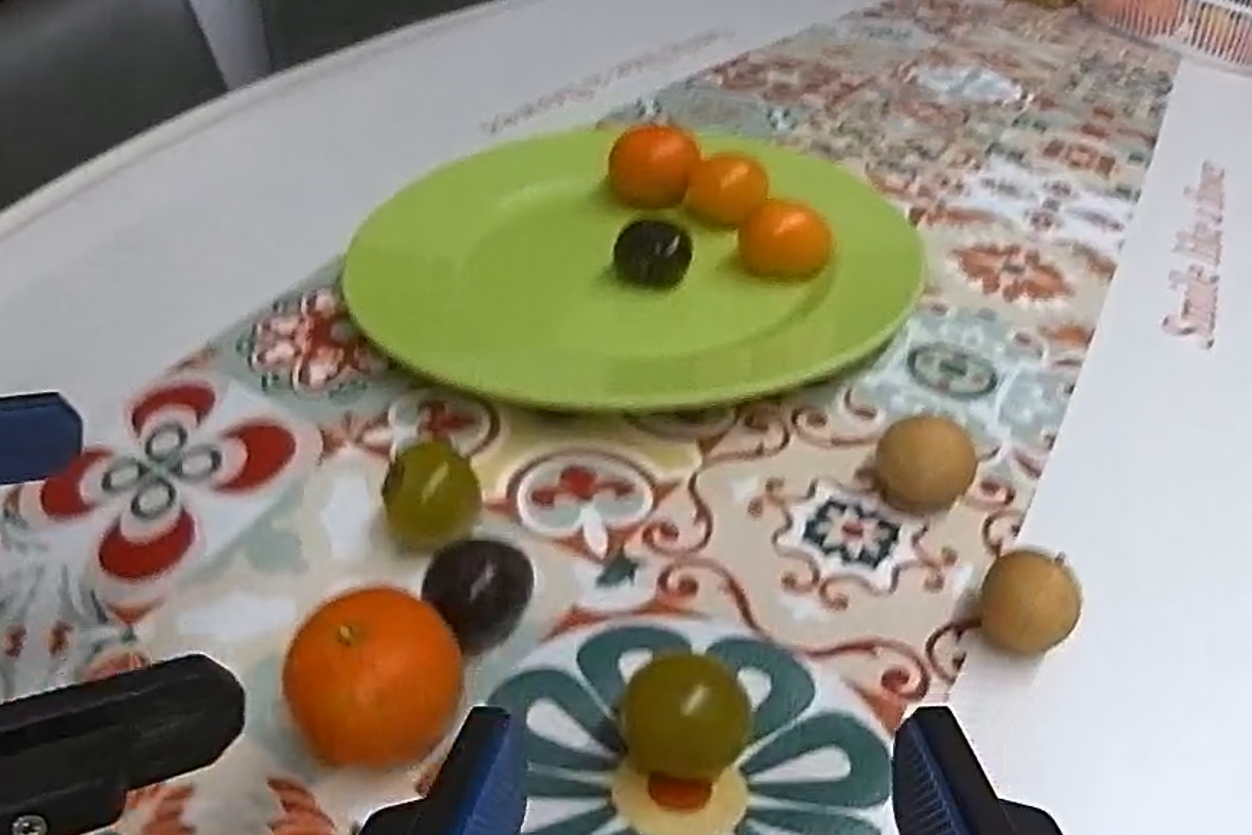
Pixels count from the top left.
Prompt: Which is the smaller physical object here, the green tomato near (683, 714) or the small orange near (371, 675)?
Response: The green tomato

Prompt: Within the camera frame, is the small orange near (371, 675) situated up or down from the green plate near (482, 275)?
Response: Down

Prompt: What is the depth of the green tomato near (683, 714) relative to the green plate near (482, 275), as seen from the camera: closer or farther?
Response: Closer

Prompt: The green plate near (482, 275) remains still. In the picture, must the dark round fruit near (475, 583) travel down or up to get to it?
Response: Up

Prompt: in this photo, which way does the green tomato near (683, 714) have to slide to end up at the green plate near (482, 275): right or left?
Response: Left

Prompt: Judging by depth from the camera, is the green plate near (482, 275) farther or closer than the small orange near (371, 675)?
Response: Farther

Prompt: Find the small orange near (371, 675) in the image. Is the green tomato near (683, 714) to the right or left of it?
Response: Right

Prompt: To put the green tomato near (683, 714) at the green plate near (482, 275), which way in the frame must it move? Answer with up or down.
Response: Up

